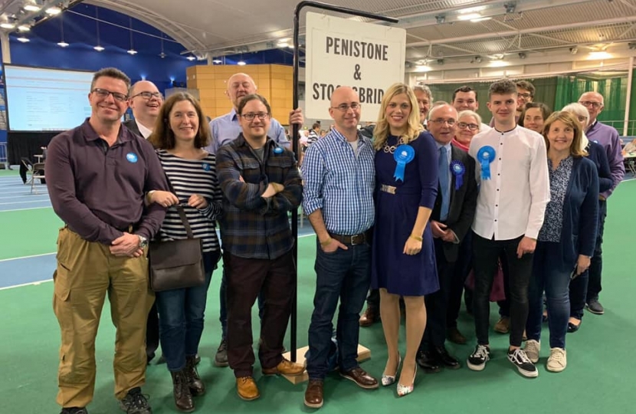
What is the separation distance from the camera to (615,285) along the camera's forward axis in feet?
14.1

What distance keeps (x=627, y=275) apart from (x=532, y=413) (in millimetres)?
3068

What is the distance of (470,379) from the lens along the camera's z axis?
2.69m

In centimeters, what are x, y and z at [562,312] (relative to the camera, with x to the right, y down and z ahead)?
(153, 66, 280)

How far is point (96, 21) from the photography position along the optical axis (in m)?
17.3

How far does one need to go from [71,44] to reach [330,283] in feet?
61.6

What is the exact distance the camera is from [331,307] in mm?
2418

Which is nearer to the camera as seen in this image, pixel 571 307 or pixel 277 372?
pixel 277 372

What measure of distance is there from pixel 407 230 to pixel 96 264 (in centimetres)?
151

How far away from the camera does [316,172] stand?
2295mm

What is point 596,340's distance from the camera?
320cm

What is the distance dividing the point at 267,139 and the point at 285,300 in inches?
36.0

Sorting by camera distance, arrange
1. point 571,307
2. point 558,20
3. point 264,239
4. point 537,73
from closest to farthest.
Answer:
point 264,239 → point 571,307 → point 558,20 → point 537,73

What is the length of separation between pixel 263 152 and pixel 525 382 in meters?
2.04

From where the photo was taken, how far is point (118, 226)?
2.06 meters

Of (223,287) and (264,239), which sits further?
(223,287)

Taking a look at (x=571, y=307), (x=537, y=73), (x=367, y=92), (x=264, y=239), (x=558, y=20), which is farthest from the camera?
(x=537, y=73)

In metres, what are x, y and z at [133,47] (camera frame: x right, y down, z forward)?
(-7.60, -6.55, 18.42)

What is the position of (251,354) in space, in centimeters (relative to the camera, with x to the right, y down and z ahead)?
(-37, 83, 250)

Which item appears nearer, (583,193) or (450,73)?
(583,193)

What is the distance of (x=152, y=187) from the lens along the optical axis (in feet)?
7.24

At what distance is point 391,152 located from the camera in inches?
92.0

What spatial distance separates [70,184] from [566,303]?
2846 mm
